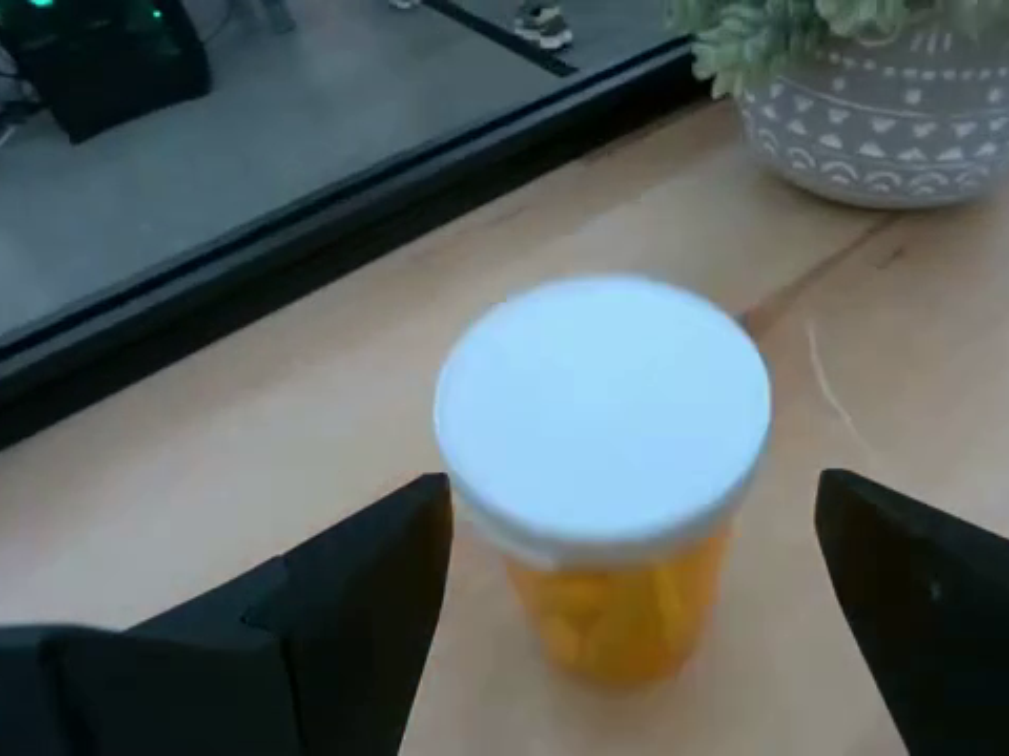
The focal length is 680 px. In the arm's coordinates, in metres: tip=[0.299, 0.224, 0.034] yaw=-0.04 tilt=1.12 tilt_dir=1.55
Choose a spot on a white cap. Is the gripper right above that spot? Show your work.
White cap: at (604, 395)
Going straight down, the gripper lands at: (642, 504)
Gap right in the picture: about -0.005 m
Gap up in the picture: about 0.001 m
Picture right, in the arm's axes = (cos(yaw), sin(yaw)) = (cos(-0.04), sin(-0.04)) = (0.999, -0.040)
Picture up, in the arm's axes = (-sin(yaw), cos(yaw)) = (0.040, 0.999)
Move = gap right * picture right + gap up * picture up = -0.005 * (0.999, -0.040) + 0.001 * (0.040, 0.999) = (-0.005, 0.001) m
New position = tip + move = (0.299, 0.224) + (-0.005, 0.001) = (0.294, 0.225) m
Distance to move = sqrt((-0.005)^2 + 0.001^2) = 0.005 m
Lined up (within 0.02 m)? 0.005 < 0.02, so yes
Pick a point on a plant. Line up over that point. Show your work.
Plant: at (753, 32)
Going straight down, the gripper lands at: (642, 504)
Gap right in the picture: about 0.035 m
Gap up in the picture: about 0.118 m
Picture right, in the arm's axes = (cos(yaw), sin(yaw)) = (cos(-0.04), sin(-0.04)) = (0.999, -0.040)
Picture up, in the arm's axes = (-sin(yaw), cos(yaw)) = (0.040, 0.999)
Move = gap right * picture right + gap up * picture up = 0.035 * (0.999, -0.040) + 0.118 * (0.040, 0.999) = (0.040, 0.116) m
New position = tip + move = (0.299, 0.224) + (0.040, 0.116) = (0.339, 0.340) m
Distance to move = sqrt(0.040^2 + 0.116^2) = 0.123 m
Already lined up (within 0.02 m)? 0.123 >= 0.02, so no
